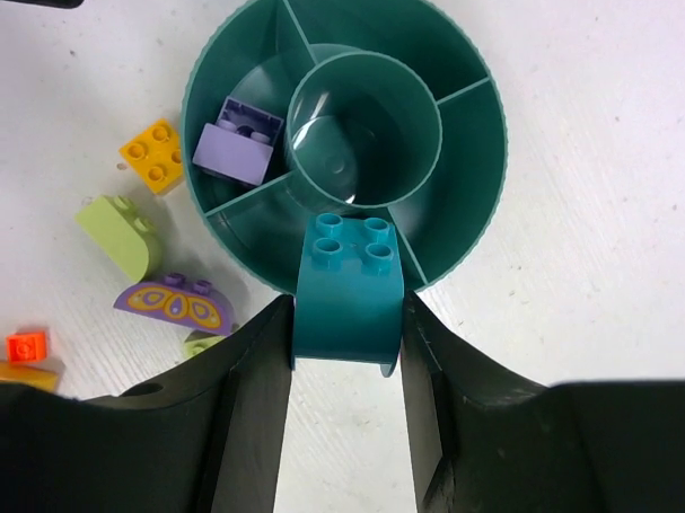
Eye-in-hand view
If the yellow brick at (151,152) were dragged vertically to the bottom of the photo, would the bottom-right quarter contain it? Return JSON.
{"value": "no"}
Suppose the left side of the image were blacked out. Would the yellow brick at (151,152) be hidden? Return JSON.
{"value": "yes"}
